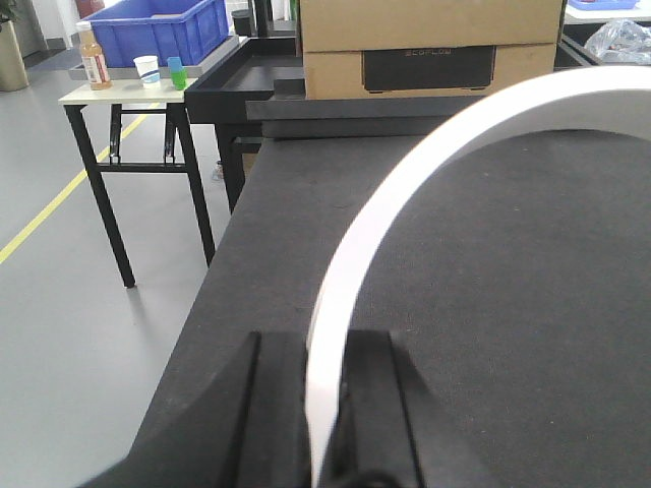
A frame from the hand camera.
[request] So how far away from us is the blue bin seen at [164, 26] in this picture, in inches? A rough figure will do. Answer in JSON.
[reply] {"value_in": 59}
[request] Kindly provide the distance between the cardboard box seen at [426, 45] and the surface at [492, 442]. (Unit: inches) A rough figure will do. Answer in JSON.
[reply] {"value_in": 28}
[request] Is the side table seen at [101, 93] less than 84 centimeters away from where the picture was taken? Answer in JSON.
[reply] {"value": false}
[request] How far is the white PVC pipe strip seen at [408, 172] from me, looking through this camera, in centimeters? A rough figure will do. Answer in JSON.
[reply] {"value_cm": 11}
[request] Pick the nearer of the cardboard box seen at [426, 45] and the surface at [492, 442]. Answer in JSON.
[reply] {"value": "surface at [492, 442]"}
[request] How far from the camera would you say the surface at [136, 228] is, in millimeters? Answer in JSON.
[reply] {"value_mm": 2217}
